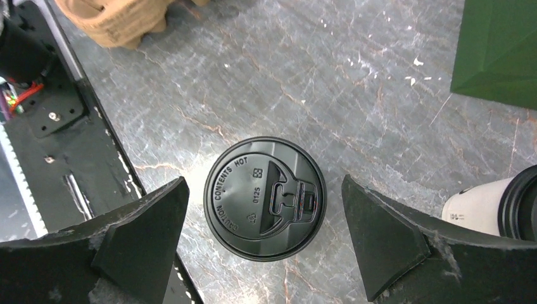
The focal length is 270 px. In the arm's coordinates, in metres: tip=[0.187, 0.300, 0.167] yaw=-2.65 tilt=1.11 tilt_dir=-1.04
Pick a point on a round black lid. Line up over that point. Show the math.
Round black lid: at (265, 186)
Where the gripper would land: (269, 189)
Offset right in the picture ≈ -0.002 m
Offset up in the picture ≈ 0.002 m
Picture right, in the arm's axes = (cos(yaw), sin(yaw)) = (cos(-2.65), sin(-2.65)) = (-0.882, -0.472)
Picture up, in the arm's axes = (-sin(yaw), cos(yaw)) = (0.472, -0.882)
Move = offset right × picture right + offset up × picture up = -0.002 × (-0.882, -0.472) + 0.002 × (0.472, -0.882) = (0.003, -0.001) m
Target = tip + move = (0.187, 0.300) + (0.003, -0.001) = (0.190, 0.299) m
Distance to move = √(0.003² + (-0.001)²) = 0.003 m
Lined up already (within 0.02 m)? 0.003 < 0.02, so yes
